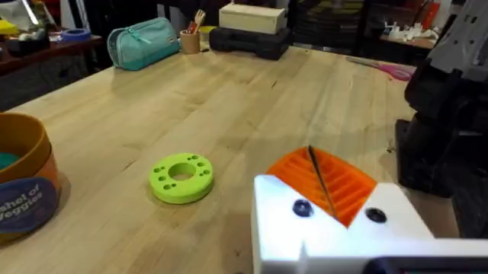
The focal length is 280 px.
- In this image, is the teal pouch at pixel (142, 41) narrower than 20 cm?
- yep
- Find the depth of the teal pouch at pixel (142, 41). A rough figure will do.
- Looks like 73 cm.
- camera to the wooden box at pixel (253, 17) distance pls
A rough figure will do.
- The depth is 86 cm.
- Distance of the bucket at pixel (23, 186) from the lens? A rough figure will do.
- Looks like 29 cm.
